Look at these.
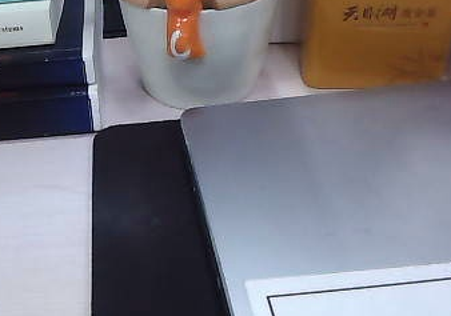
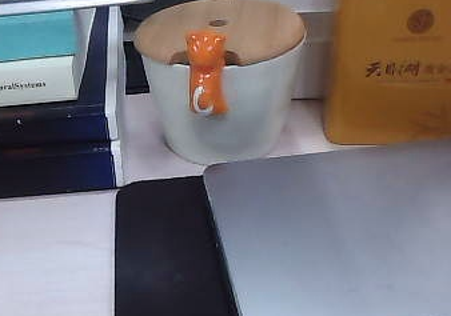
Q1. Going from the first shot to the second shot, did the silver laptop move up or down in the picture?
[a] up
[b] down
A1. [b]

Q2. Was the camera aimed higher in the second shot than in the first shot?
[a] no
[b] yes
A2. [b]

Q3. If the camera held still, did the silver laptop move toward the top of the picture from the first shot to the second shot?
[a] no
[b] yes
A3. [a]

